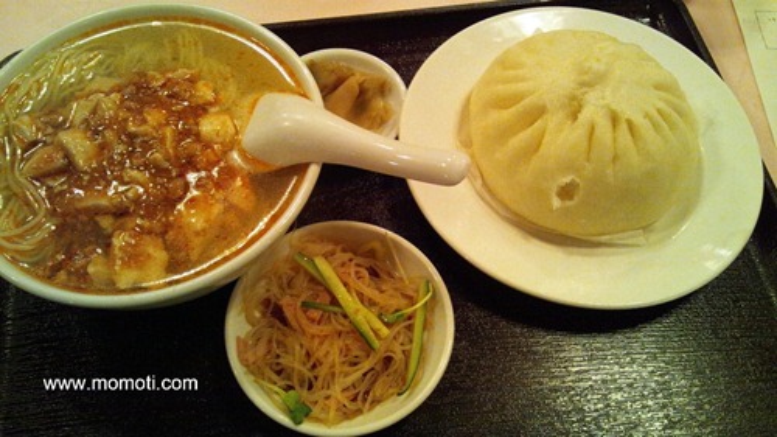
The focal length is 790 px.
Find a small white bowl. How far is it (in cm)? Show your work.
Position in the image: (372, 69)
Edges: (325, 48), (401, 108)
Size in pixels = √((401 − 325)² + (108 − 48)²) = 97 px
Actual size ≈ 5.5 cm
Distance from the camera = focal length × actual size / size in pixels = 790 × 5.5 / 97 = 44.8 cm
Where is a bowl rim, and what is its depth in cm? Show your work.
Position in the image: (414, 392)
Edges: (227, 356), (454, 319)
Size in pixels = √((454 − 227)² + (356 − 319)²) = 230 px
Actual size ≈ 10.2 cm
Distance from the camera = focal length × actual size / size in pixels = 790 × 10.2 / 230 = 35.0 cm
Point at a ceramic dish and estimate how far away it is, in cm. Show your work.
Position in the image: (589, 260)
Edges: (406, 104), (748, 235)
Size in pixels = √((748 − 406)² + (235 − 104)²) = 366 px
Actual size ≈ 18.4 cm
Distance from the camera = focal length × actual size / size in pixels = 790 × 18.4 / 366 = 39.7 cm
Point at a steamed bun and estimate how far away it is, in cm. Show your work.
Position in the image: (583, 132)
Edges: (471, 95), (692, 170)
Size in pixels = √((692 − 471)² + (170 − 95)²) = 233 px
Actual size ≈ 11.5 cm
Distance from the camera = focal length × actual size / size in pixels = 790 × 11.5 / 233 = 39.0 cm
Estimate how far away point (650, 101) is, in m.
0.395
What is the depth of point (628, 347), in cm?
38.9
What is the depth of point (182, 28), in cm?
37.3
